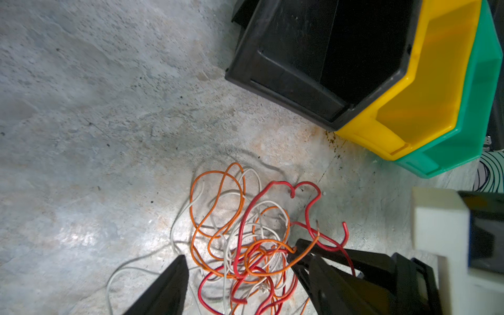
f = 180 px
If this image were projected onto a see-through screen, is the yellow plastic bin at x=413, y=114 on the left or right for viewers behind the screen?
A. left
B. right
A

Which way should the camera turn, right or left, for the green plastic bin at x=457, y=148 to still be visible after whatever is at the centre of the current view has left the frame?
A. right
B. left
A

